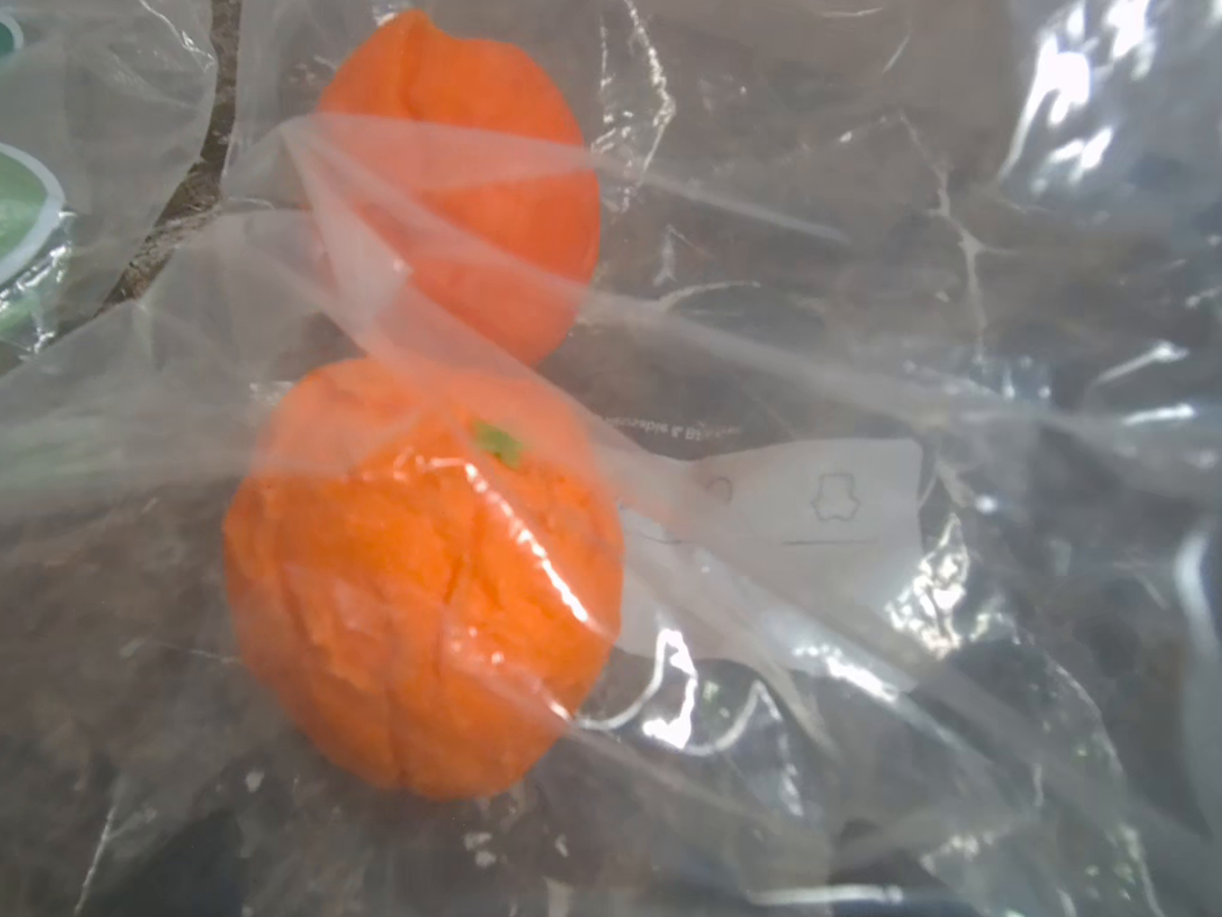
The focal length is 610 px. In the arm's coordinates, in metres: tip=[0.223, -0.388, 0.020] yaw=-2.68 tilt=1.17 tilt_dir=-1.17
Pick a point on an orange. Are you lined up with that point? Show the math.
Orange: at (420, 527)
Going straight down, the gripper lands at: (519, 868)
Error right in the image ≈ -0.022 m
Error up in the image ≈ 0.038 m
Image right, in the arm's axes = (cos(yaw), sin(yaw)) = (cos(-2.68), sin(-2.68)) = (-0.895, -0.445)
Image up, in the arm's axes = (-sin(yaw), cos(yaw)) = (0.445, -0.895)
Move = error right * image right + error up * image up = -0.022 * (-0.895, -0.445) + 0.038 * (0.445, -0.895) = (0.037, -0.024) m
Target = tip + move = (0.223, -0.388) + (0.037, -0.024) = (0.260, -0.412) m
Length of the move = sqrt(0.037^2 + (-0.024)^2) = 0.044 m
Lined up (within 0.02 m)? 0.044 >= 0.02, so no
